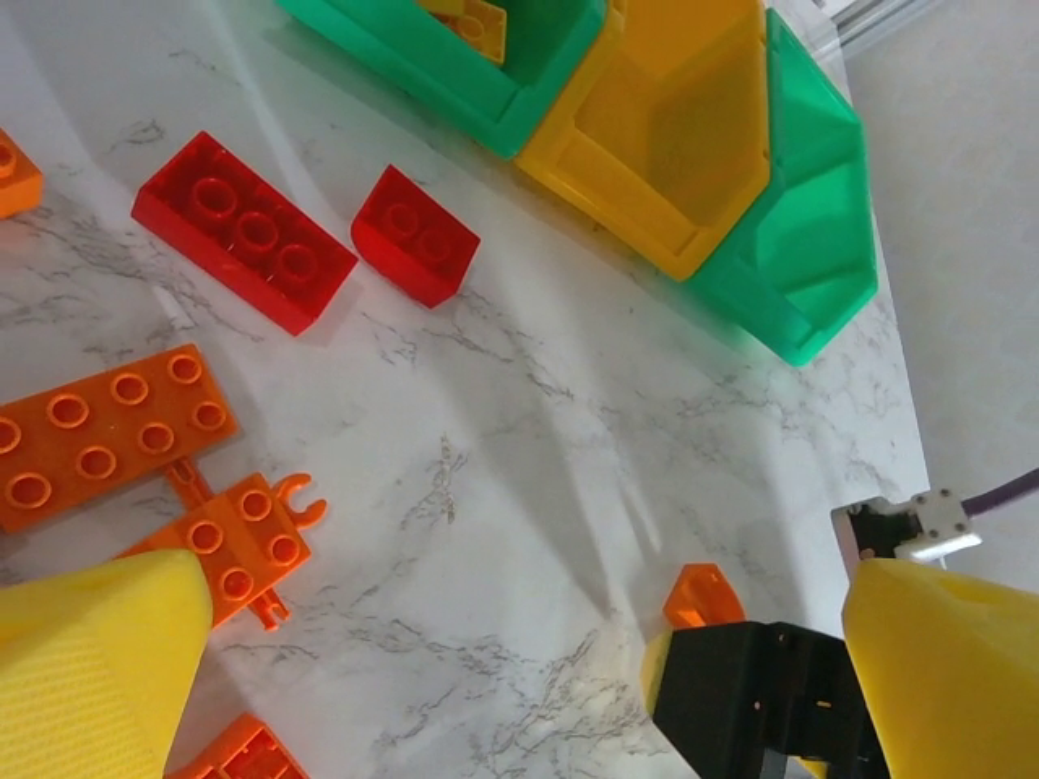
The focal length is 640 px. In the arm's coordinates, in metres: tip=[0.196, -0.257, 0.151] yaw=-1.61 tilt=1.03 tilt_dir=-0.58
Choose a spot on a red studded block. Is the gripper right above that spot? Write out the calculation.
Red studded block: pixel (406, 234)
Spot straight below the gripper: (255, 583)
Gap right in the image ≈ 0.040 m
Gap up in the image ≈ 0.130 m
Image right, in the arm's axes = (cos(yaw), sin(yaw)) = (cos(-1.61), sin(-1.61)) = (-0.039, -0.999)
Image up, in the arm's axes = (-sin(yaw), cos(yaw)) = (0.999, -0.039)
Move = gap right × image right + gap up × image up = 0.040 × (-0.039, -0.999) + 0.130 × (0.999, -0.039) = (0.128, -0.045) m
Goal = tip + move = (0.196, -0.257) + (0.128, -0.045) = (0.324, -0.302) m
Length of the move = √(0.128² + (-0.045)²) = 0.136 m
Lined up (within 0.02 m)? 0.136 ≥ 0.02, so no
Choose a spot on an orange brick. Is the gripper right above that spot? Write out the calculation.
Orange brick: pixel (88, 437)
Spot straight below the gripper: (255, 583)
Gap right in the image ≈ -0.047 m
Gap up in the image ≈ 0.038 m
Image right, in the arm's axes = (cos(yaw), sin(yaw)) = (cos(-1.61), sin(-1.61)) = (-0.039, -0.999)
Image up, in the arm's axes = (-sin(yaw), cos(yaw)) = (0.999, -0.039)
Move = gap right × image right + gap up × image up = -0.047 × (-0.039, -0.999) + 0.038 × (0.999, -0.039) = (0.040, 0.045) m
Goal = tip + move = (0.196, -0.257) + (0.040, 0.045) = (0.236, -0.212) m
Length of the move = √(0.040² + 0.045²) = 0.060 m
Lined up (within 0.02 m)? 0.060 ≥ 0.02, so no
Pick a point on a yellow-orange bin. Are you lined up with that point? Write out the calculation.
Yellow-orange bin: pixel (651, 142)
Spot straight below the gripper: (255, 583)
Gap right in the image ≈ 0.214 m
Gap up in the image ≈ 0.272 m
Image right, in the arm's axes = (cos(yaw), sin(yaw)) = (cos(-1.61), sin(-1.61)) = (-0.039, -0.999)
Image up, in the arm's axes = (-sin(yaw), cos(yaw)) = (0.999, -0.039)
Move = gap right × image right + gap up × image up = 0.214 × (-0.039, -0.999) + 0.272 × (0.999, -0.039) = (0.263, -0.224) m
Goal = tip + move = (0.196, -0.257) + (0.263, -0.224) = (0.459, -0.481) m
Length of the move = √(0.263² + (-0.224)²) = 0.345 m
Lined up (within 0.02 m)? 0.345 ≥ 0.02, so no
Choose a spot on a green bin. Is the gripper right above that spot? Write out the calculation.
Green bin: pixel (495, 104)
Spot straight below the gripper: (255, 583)
Gap right in the image ≈ 0.066 m
Gap up in the image ≈ 0.195 m
Image right, in the arm's axes = (cos(yaw), sin(yaw)) = (cos(-1.61), sin(-1.61)) = (-0.039, -0.999)
Image up, in the arm's axes = (-sin(yaw), cos(yaw)) = (0.999, -0.039)
Move = gap right × image right + gap up × image up = 0.066 × (-0.039, -0.999) + 0.195 × (0.999, -0.039) = (0.192, -0.074) m
Goal = tip + move = (0.196, -0.257) + (0.192, -0.074) = (0.388, -0.331) m
Length of the move = √(0.192² + (-0.074)²) = 0.206 m
Lined up (within 0.02 m)? 0.206 ≥ 0.02, so no
